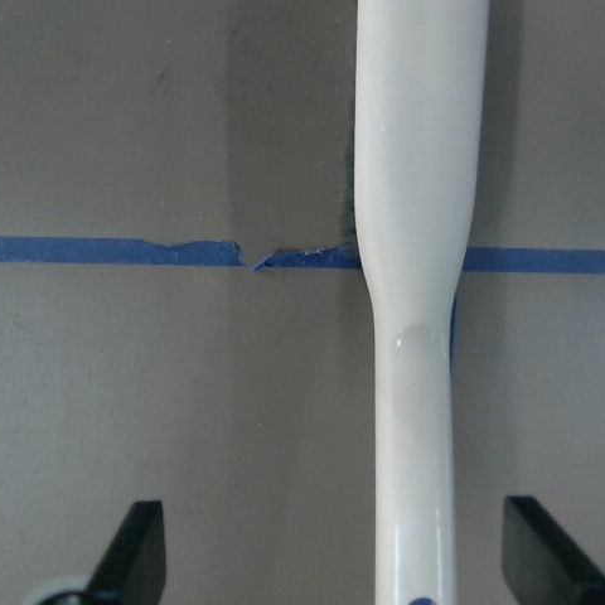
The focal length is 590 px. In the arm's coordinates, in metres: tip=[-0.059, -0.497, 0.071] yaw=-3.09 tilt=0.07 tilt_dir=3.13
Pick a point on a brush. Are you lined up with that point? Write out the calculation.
Brush: at (420, 47)
Where the gripper would land: (303, 423)
Offset right in the picture ≈ 0.031 m
Offset up in the picture ≈ 0.131 m
Picture right, in the arm's axes = (cos(yaw), sin(yaw)) = (cos(-3.09), sin(-3.09)) = (-0.999, -0.052)
Picture up, in the arm's axes = (-sin(yaw), cos(yaw)) = (0.052, -0.999)
Move = offset right × picture right + offset up × picture up = 0.031 × (-0.999, -0.052) + 0.131 × (0.052, -0.999) = (-0.024, -0.132) m
Goal = tip + move = (-0.059, -0.497) + (-0.024, -0.132) = (-0.083, -0.629) m
Length of the move = √((-0.024)² + (-0.132)²) = 0.134 m
Lined up (within 0.02 m)? 0.134 ≥ 0.02, so no
